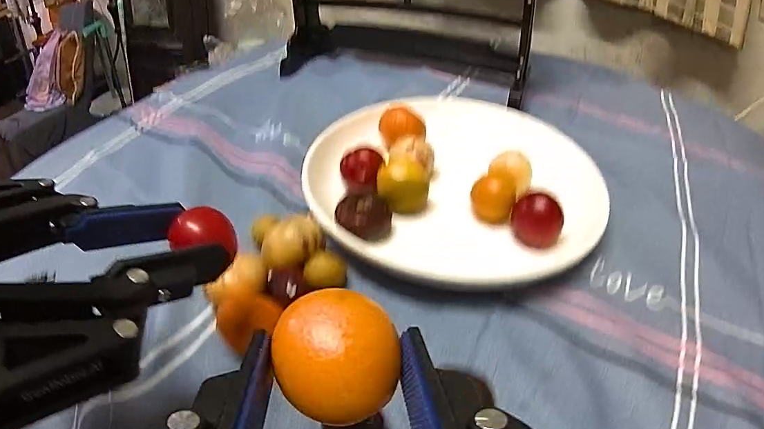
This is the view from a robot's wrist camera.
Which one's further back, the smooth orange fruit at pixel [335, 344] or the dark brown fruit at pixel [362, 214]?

the dark brown fruit

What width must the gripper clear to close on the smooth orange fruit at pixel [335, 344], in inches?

approximately 1.3 in

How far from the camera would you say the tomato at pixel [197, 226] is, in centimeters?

approximately 17.5 cm

